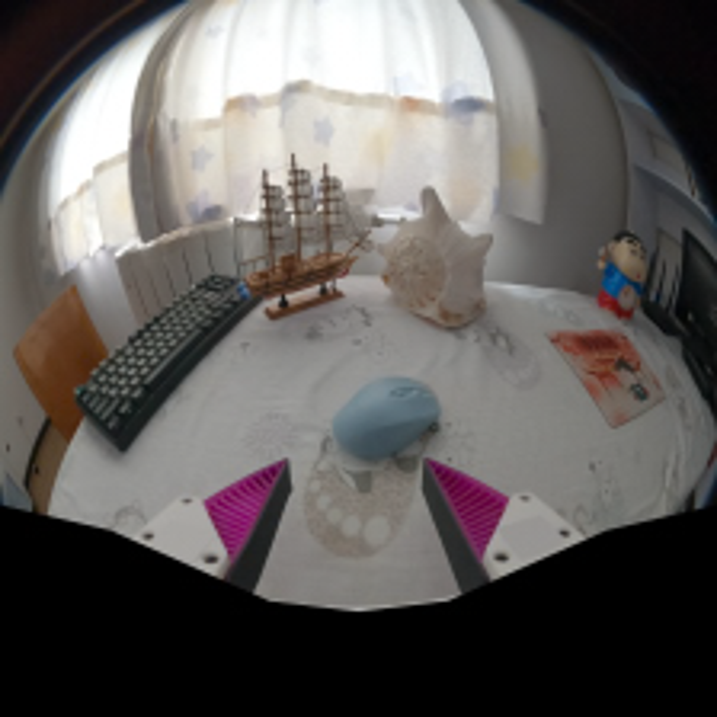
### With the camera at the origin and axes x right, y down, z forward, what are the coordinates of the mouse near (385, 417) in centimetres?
(2.2, 5.0, 22.8)

